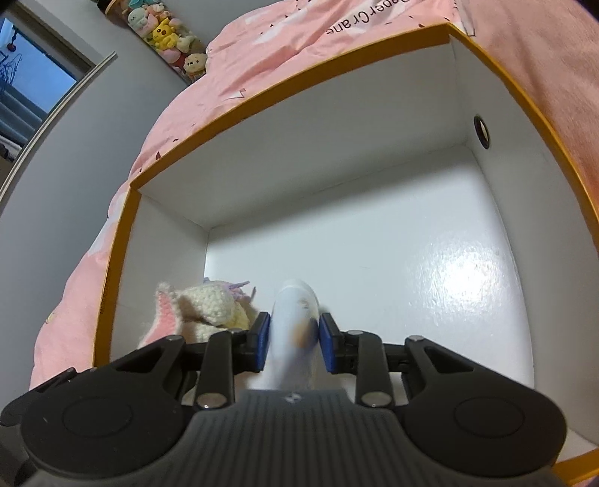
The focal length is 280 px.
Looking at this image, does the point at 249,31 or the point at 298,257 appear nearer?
the point at 298,257

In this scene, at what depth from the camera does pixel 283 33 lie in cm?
43.2

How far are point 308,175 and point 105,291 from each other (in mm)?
199

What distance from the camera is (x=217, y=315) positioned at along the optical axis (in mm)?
192

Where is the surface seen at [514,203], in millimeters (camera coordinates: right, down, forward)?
(132, -29, 128)

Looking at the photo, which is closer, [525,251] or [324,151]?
[525,251]

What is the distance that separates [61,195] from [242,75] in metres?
1.034

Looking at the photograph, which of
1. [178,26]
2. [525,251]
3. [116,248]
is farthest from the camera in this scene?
[178,26]

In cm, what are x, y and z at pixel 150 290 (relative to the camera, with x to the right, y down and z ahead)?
(-13.3, 3.7, 23.5)

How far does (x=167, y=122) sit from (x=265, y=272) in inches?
17.98

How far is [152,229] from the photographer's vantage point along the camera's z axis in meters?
0.252

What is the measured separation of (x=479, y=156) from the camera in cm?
16.9

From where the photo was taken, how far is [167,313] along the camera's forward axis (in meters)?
0.167

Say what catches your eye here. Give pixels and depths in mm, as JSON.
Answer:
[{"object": "tube", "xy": [293, 329], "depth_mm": 125}]

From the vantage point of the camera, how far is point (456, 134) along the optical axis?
177mm

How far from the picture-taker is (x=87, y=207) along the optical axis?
39.77 inches

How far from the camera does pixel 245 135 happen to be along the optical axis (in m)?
0.188

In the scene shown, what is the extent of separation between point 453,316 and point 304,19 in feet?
1.888
